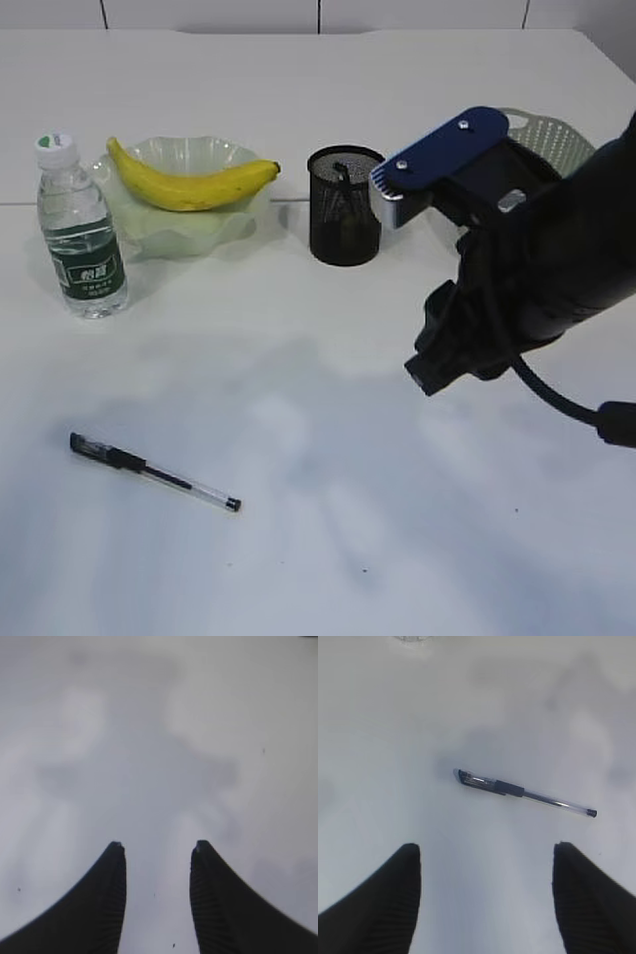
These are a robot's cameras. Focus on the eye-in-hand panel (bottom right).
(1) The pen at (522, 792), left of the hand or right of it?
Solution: Looks like right.
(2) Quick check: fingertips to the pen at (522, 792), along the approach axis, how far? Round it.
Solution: About 21 cm along the axis.
